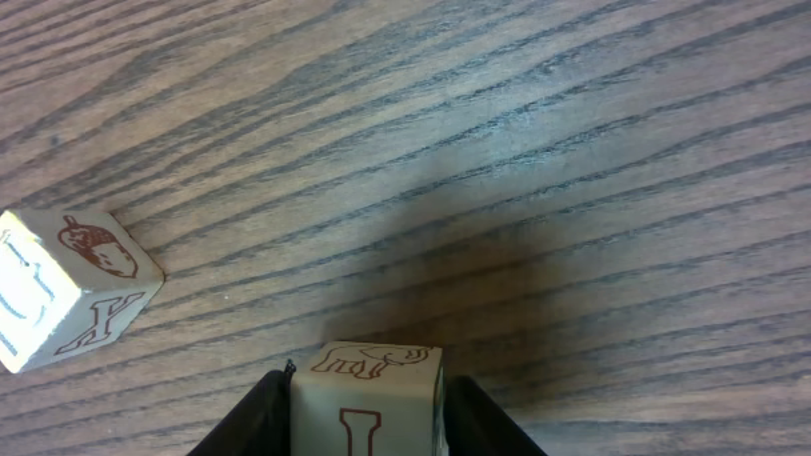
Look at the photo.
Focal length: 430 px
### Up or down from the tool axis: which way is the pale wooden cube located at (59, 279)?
Up

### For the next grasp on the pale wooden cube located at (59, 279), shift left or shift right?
Left

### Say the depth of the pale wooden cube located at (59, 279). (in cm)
10.1 centimeters

